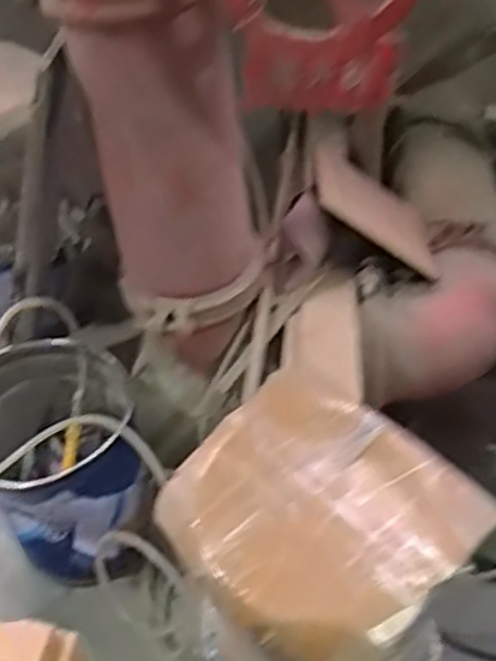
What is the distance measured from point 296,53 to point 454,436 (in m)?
0.78

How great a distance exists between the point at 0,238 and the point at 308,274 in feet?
2.18

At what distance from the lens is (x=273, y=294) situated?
1254 mm

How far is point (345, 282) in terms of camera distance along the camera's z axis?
4.056ft

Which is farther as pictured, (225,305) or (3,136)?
(3,136)

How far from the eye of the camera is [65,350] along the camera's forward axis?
134.3cm

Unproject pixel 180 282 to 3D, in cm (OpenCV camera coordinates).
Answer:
(-10.5, -7.6, 118.5)

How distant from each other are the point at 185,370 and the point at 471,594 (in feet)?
1.95

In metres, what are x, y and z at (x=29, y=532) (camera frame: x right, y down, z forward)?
(-0.388, 0.356, 1.366)

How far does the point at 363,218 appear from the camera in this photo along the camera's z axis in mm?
1217

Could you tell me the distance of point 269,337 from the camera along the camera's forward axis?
1.23m

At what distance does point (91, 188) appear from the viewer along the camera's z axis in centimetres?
152.4

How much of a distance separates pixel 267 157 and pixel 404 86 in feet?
1.44

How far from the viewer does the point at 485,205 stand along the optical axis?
145.6cm

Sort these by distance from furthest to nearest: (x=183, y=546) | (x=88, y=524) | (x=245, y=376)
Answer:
(x=88, y=524)
(x=245, y=376)
(x=183, y=546)

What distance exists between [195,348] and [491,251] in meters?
0.54

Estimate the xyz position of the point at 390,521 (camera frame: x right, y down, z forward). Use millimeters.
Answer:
(150, 201, 837)

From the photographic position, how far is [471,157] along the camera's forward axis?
4.985 feet

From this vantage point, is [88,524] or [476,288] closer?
[476,288]

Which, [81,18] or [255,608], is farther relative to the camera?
[81,18]

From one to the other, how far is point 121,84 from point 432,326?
2.049 feet

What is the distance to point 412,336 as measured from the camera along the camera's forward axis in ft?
4.14

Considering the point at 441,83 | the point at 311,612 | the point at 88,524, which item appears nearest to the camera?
the point at 311,612
